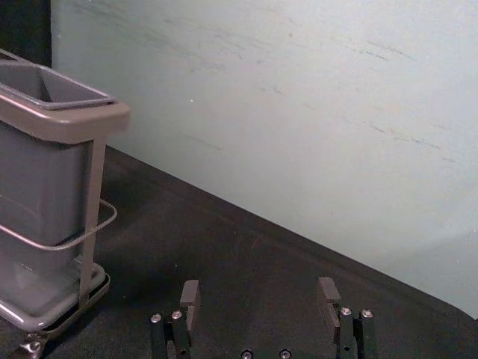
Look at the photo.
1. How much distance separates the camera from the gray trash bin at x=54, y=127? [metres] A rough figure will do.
0.13
